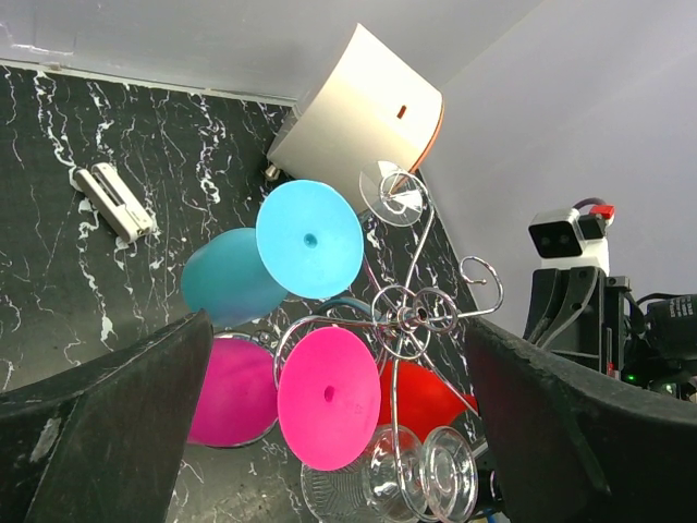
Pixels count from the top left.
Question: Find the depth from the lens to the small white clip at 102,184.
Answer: about 519 millimetres

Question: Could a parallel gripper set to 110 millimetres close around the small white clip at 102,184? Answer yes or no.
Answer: yes

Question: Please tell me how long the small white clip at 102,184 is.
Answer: about 98 millimetres

